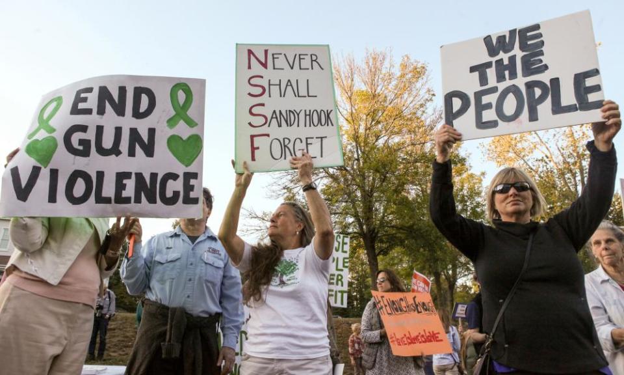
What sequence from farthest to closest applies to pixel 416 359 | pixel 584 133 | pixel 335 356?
pixel 584 133, pixel 416 359, pixel 335 356

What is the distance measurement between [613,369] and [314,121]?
2.77 metres

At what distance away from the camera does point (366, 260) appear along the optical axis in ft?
77.8

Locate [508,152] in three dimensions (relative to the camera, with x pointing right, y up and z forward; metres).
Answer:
(8.16, 1.44, 20.12)

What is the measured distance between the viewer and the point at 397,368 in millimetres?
5469

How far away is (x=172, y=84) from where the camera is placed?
3.34 metres

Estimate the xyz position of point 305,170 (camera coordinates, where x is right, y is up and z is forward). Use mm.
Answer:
(-41, 114, 3195)

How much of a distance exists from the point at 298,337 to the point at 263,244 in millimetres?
775

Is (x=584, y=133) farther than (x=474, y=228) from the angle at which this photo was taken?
Yes

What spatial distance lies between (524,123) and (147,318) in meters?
2.81

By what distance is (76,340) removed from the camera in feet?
8.96

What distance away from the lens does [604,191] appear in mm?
2371

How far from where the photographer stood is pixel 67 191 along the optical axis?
292 centimetres

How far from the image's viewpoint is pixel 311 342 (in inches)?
114

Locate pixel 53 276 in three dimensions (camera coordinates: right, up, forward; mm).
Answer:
(-1431, -492, 2686)

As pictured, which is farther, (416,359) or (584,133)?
(584,133)

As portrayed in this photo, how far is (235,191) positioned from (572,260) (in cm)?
197

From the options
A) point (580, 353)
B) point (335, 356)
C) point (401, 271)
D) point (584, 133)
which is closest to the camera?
point (580, 353)

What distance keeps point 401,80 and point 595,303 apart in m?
18.5

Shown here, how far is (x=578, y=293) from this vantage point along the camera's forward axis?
2.28 metres

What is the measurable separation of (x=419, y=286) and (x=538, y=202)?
4981mm

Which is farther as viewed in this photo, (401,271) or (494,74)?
(401,271)

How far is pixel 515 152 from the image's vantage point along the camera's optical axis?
65.6 ft
